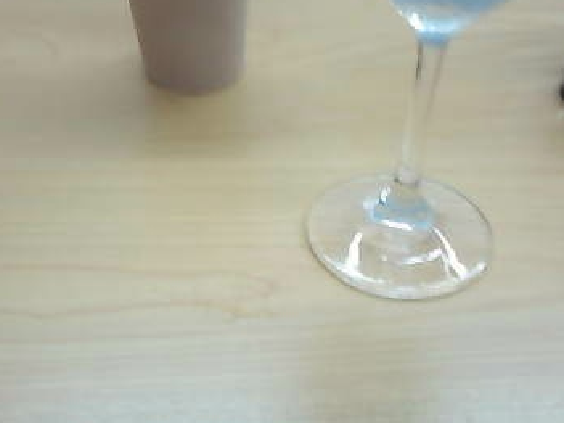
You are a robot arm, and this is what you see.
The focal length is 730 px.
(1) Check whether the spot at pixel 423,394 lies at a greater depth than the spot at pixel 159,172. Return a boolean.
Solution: false
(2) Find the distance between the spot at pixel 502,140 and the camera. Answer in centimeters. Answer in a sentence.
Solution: The camera depth at the spot at pixel 502,140 is 35.1 centimetres.
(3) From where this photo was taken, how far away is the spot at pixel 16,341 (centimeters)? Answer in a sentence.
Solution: The camera sees the spot at pixel 16,341 at a depth of 25.0 centimetres.
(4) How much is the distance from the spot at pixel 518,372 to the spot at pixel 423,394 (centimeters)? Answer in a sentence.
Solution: The segment joining the spot at pixel 518,372 and the spot at pixel 423,394 has a length of 3.5 centimetres.
